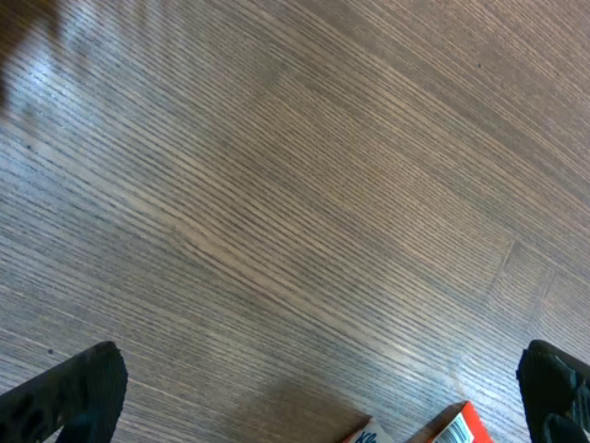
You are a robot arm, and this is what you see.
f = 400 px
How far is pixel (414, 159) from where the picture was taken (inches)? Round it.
8
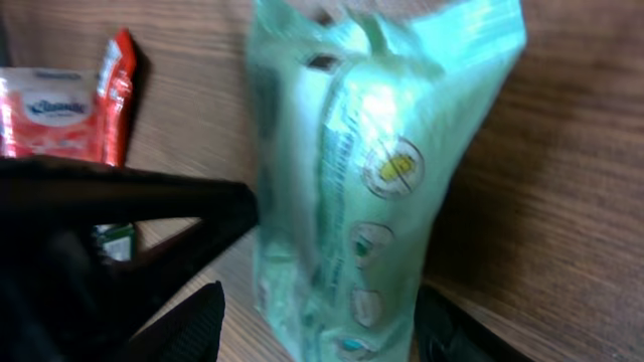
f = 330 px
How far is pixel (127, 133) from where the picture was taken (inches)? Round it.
8
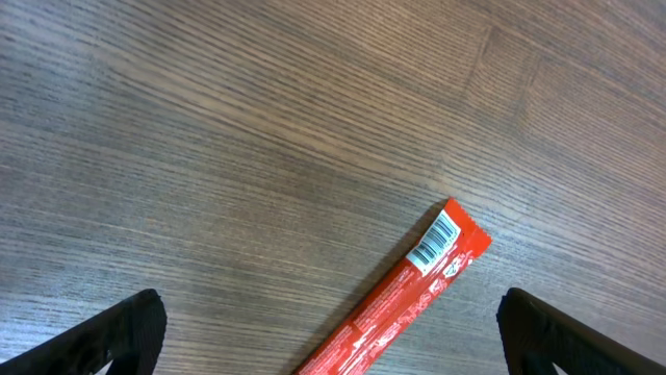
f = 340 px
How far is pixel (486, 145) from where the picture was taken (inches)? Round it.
7
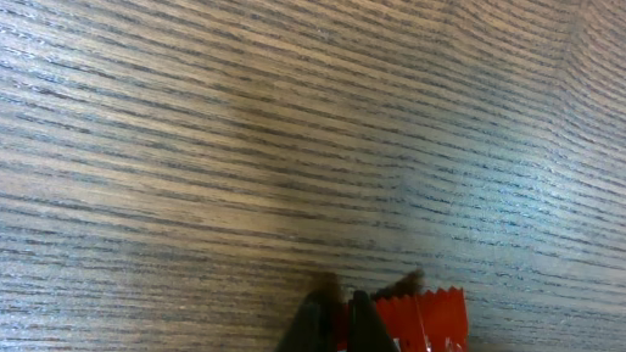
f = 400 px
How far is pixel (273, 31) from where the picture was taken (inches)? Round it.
3
